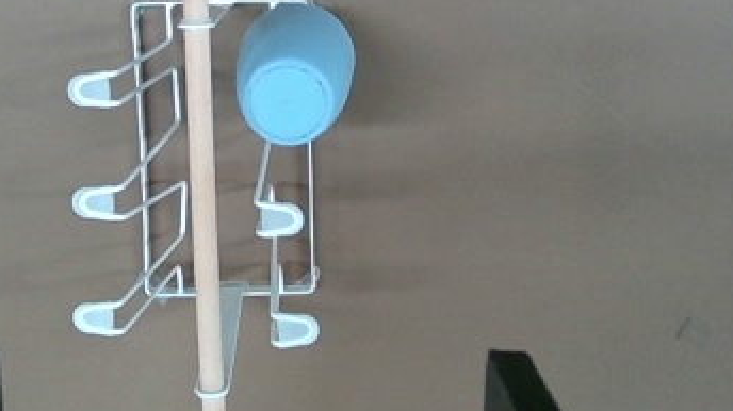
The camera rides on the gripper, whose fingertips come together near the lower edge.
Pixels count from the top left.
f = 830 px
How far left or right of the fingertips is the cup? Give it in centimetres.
Right 1.1 cm.
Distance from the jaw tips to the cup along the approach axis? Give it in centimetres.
30.5 cm.
